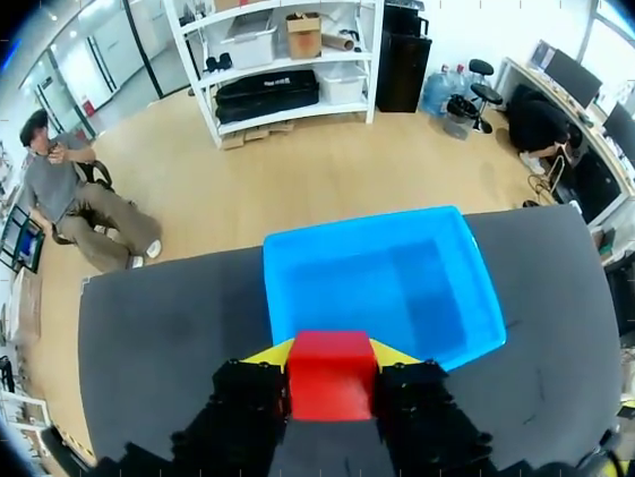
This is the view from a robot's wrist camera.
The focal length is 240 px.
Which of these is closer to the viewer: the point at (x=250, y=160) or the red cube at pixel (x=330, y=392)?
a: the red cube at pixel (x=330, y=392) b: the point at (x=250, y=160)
a
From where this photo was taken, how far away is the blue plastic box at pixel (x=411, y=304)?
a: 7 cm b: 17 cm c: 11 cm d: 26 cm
d
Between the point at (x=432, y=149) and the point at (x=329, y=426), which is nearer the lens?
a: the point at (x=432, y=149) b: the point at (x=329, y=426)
b
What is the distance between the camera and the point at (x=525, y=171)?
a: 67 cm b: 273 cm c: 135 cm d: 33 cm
c
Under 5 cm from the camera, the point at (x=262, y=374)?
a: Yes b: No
b
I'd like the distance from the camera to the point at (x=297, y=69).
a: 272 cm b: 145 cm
b
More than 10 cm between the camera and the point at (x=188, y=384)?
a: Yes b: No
a
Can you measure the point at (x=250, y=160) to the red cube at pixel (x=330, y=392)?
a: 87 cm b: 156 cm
b
